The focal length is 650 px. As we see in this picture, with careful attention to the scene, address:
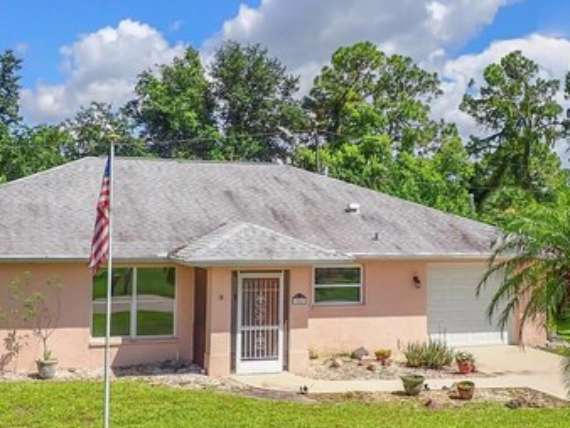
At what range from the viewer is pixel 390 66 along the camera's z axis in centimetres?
4243

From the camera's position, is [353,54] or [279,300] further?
[353,54]

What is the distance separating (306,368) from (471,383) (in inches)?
161

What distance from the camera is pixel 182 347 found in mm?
16469

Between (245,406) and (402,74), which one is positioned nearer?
(245,406)

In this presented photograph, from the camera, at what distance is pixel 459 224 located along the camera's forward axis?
2139 cm

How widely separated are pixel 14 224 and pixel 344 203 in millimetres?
10248

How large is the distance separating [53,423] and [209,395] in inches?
126

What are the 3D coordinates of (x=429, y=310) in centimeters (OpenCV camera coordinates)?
(441, 295, 2015)

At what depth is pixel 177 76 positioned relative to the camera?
43.3m

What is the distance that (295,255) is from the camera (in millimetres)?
15585

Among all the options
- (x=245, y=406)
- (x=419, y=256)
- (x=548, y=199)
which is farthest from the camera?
(x=548, y=199)

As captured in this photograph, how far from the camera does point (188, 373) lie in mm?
15390

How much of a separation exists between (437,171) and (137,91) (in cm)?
2056

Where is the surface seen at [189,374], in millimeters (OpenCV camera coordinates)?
(-2187, 3683, 15241)

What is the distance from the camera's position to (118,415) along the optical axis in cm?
1184

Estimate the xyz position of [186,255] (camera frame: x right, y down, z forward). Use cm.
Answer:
(-226, 93, 1507)

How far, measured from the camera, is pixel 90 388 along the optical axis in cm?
1374

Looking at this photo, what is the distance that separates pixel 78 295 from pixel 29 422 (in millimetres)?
4555

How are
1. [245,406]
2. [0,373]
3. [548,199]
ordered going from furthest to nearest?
[548,199], [0,373], [245,406]

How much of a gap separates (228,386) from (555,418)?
21.5ft

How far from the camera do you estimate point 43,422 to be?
11.5m

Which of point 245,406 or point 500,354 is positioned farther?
point 500,354
